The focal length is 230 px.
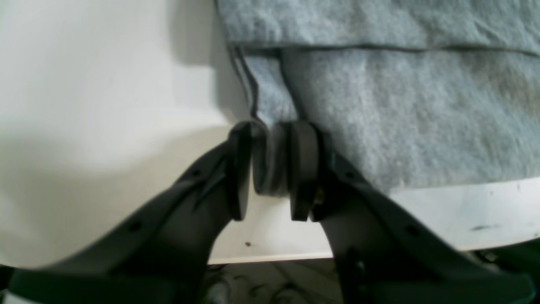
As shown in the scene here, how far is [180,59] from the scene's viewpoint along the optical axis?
5.59 inches

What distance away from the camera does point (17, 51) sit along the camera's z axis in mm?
152

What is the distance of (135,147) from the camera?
0.148m

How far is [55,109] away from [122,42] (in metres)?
0.064

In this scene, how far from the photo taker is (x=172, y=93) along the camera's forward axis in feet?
0.471

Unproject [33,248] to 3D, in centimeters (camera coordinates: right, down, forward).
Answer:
(-16.6, 6.5, 15.5)

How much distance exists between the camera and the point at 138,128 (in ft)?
0.486

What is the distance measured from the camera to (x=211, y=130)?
139 millimetres

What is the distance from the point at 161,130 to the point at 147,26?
0.066 meters

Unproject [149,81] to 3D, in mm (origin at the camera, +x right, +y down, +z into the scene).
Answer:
(-80, -47, 146)

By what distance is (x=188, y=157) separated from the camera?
0.465ft

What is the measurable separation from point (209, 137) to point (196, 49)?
0.055 m

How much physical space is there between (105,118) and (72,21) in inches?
2.62

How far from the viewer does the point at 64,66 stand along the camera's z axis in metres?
0.150

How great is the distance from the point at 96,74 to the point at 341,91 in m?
0.156

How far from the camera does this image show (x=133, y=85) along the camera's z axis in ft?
0.484

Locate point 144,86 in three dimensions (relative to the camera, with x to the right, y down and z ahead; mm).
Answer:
(-84, -44, 147)

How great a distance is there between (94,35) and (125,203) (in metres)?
0.111
